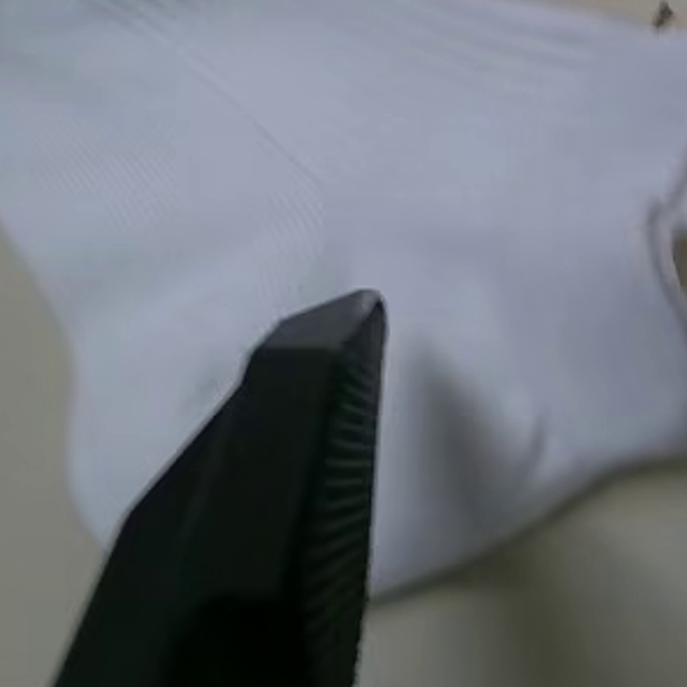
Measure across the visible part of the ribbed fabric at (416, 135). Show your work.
Actual span ~ 10.6 cm
Endpoints: (46, 294), (656, 33)
Span in pixels = sqrt((656 - 46)**2 + (294 - 33)**2) = 663 px
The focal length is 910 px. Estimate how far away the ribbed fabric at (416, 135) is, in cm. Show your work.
Depth = focal length * actual span / span in pixels = 910 * 10.6 / 663 = 14.5 cm
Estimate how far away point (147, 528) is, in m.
0.06
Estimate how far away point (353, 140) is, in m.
0.14
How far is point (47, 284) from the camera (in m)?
0.15
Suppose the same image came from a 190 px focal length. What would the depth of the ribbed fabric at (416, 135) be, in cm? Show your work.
Depth = focal length * actual span / span in pixels = 190 * 10.6 / 663 = 3.0 cm
